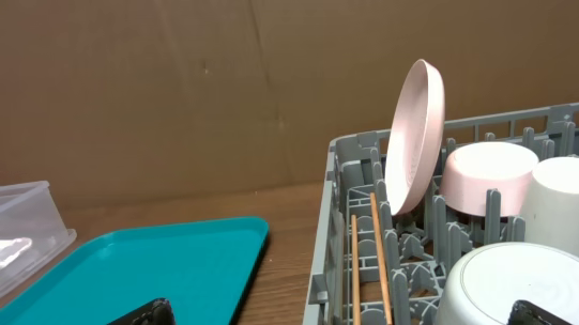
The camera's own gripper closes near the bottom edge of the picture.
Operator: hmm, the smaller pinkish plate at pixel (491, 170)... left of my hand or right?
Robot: Right
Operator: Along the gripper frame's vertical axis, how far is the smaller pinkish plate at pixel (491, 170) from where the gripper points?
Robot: Down: 61mm
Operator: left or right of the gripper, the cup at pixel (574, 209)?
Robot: Right
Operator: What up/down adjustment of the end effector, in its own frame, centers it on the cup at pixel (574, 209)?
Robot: Down: 55mm
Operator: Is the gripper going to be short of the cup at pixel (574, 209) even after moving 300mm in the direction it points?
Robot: No
